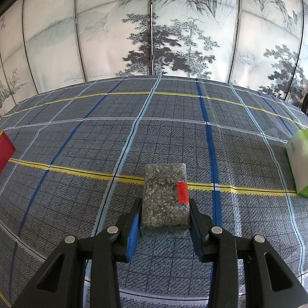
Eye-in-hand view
What's the camera's distance to the red sticker at column 183, row 192? Round it. Answer: 11 cm
How far is the point at column 143, row 80 from where the picture was taken? Round it. Answer: 36 cm
Looking at this photo, is the blue-grey plaid cloth at column 166, row 133 farther from the camera than the point at column 195, row 110? Answer: Nope
depth of the point at column 281, row 147
Round it. Answer: 17 cm
What is the Euclidean distance between the blue-grey plaid cloth at column 166, row 133 and the red sticker at column 183, row 192? Round it. Answer: 11 cm
Is it the point at column 152, row 66 or the point at column 223, row 192 that's farther from the camera? Answer: The point at column 152, row 66
Check if the point at column 197, row 74 is closer to camera than the point at column 39, row 177. Answer: Nope
how far apart the point at column 195, row 110 and the point at column 152, row 66
Round it. Answer: 68 cm
